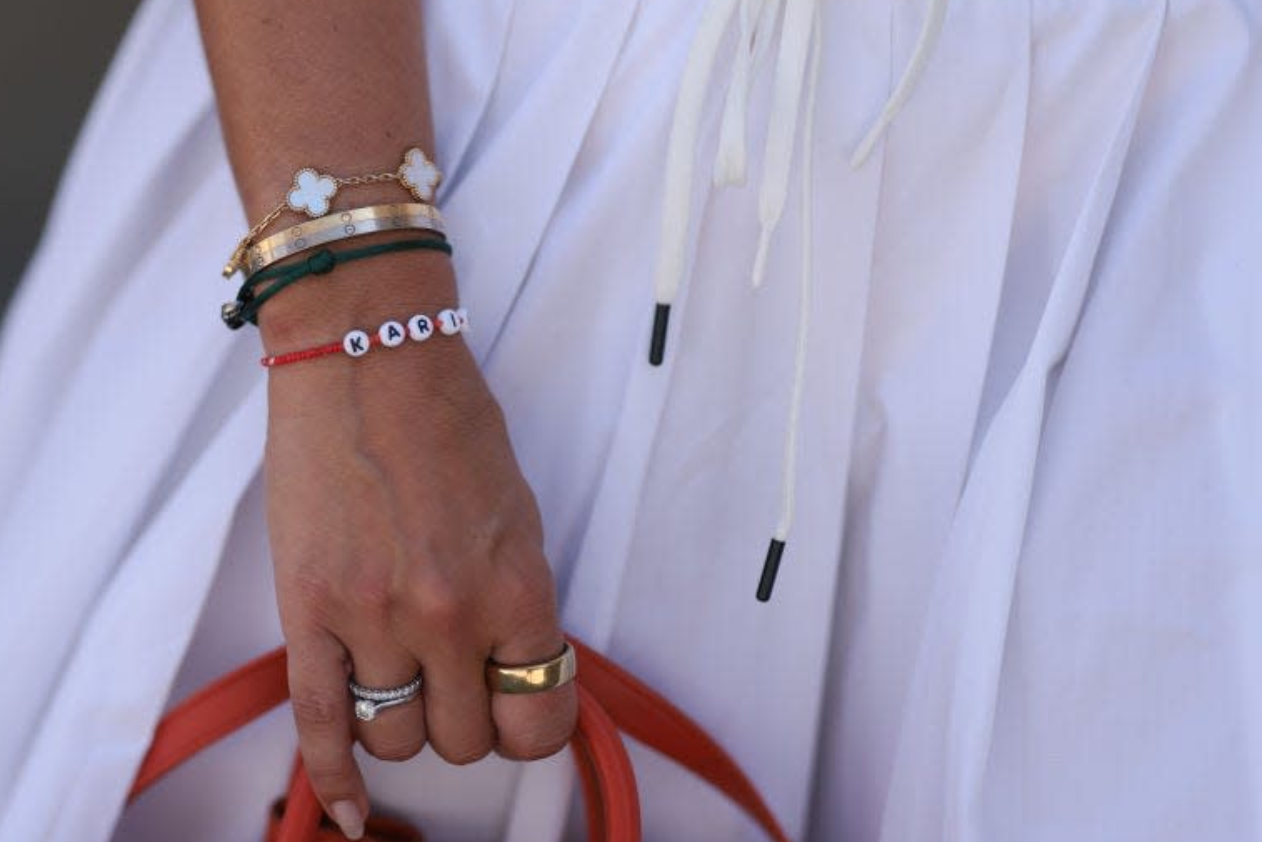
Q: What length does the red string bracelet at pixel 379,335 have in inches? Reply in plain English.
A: I'd say 2.3 inches.
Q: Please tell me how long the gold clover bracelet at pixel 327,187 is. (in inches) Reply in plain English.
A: Around 2.5 inches long.
